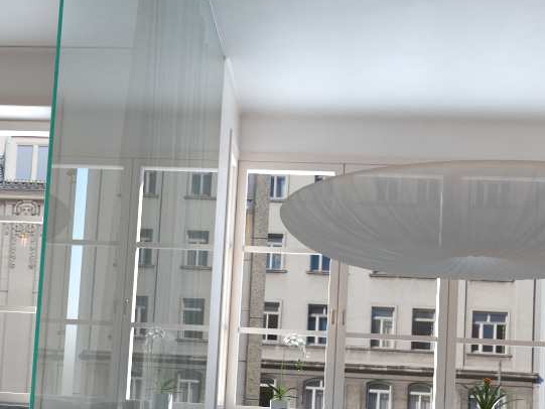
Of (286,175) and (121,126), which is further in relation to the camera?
(286,175)

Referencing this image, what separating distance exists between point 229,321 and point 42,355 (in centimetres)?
381

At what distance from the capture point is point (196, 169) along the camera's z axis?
4.14 m

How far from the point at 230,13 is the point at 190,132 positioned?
87 cm

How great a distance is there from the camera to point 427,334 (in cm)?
5918

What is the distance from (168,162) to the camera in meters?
3.41

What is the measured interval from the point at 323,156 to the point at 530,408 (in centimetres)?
5337

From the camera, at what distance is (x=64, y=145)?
6.79 feet

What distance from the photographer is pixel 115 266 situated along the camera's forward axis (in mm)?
2577

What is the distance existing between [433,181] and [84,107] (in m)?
1.09

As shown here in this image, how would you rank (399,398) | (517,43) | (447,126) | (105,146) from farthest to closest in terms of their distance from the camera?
1. (399,398)
2. (447,126)
3. (517,43)
4. (105,146)

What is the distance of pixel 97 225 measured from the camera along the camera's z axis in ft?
7.76

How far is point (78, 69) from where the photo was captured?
2.17m

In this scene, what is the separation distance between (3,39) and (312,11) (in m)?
1.72

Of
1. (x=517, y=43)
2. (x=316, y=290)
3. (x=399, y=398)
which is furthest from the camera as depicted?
(x=316, y=290)

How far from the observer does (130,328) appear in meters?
2.79

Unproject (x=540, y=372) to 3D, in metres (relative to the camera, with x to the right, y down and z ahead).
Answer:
(16.71, 10.45, 55.58)

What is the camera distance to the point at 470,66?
199 inches

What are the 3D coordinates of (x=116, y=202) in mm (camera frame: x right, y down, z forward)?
(-451, -4, 2578)

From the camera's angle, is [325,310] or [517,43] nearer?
[517,43]

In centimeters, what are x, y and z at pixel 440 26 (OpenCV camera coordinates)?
(82, -86, 458)

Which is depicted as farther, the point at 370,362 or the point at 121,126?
the point at 370,362

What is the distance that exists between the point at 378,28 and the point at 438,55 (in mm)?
472
